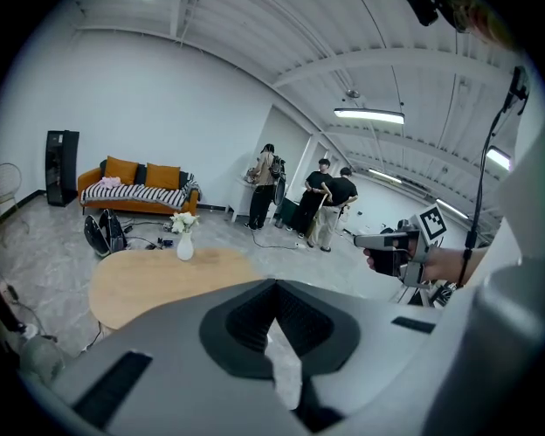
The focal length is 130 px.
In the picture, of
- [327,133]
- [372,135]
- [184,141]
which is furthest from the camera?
[327,133]

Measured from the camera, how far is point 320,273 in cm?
187.6

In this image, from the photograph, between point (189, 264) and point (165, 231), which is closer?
point (189, 264)

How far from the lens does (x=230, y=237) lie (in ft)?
6.294

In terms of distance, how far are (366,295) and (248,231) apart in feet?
7.357

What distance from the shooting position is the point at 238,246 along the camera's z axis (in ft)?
5.869

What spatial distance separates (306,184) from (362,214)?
3776mm

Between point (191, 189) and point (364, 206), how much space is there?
589.2 cm

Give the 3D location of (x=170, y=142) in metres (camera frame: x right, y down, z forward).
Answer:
(-1.575, -1.162, 1.576)

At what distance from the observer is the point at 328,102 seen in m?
1.982

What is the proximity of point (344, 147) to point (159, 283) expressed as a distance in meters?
5.309

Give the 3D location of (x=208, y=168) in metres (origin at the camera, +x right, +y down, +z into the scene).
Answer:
(-1.142, -0.887, 2.129)

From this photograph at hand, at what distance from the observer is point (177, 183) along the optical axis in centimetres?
177.5

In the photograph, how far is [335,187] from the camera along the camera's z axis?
223.1 centimetres

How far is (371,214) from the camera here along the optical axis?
4.586 m

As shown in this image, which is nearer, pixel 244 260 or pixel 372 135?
pixel 244 260

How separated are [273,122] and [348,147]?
2.843 meters

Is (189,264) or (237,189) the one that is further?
(237,189)

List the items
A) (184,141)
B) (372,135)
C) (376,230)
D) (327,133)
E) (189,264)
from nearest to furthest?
(189,264) < (184,141) < (372,135) < (327,133) < (376,230)

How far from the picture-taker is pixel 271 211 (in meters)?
2.864

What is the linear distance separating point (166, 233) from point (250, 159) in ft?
6.518

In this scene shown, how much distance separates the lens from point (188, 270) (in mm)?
648

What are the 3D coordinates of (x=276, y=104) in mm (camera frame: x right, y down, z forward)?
(73, -2341, 2209)
